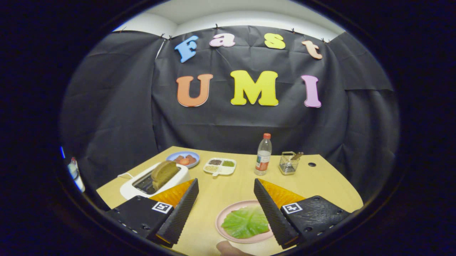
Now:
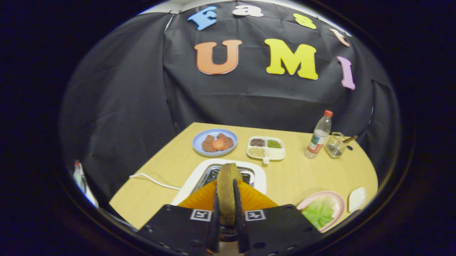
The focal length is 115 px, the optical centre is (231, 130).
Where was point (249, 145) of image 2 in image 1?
[207, 163]
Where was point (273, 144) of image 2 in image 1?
[227, 164]
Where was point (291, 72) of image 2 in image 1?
[252, 102]
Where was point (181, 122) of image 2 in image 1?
[163, 145]
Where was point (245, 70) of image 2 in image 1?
[214, 103]
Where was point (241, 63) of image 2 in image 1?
[211, 96]
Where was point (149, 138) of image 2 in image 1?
[136, 154]
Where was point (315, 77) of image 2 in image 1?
[276, 103]
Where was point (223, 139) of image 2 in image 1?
[189, 158]
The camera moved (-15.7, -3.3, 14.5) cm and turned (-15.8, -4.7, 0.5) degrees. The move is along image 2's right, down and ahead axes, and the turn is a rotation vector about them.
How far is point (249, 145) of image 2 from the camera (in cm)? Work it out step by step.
Same point in image 1: (207, 163)
Lens distortion: too large to triangulate
Depth by eye ~ 48.2 cm
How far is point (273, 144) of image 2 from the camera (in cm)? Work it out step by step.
Same point in image 1: (227, 164)
Lens distortion: too large to triangulate
Depth by eye ~ 48.1 cm
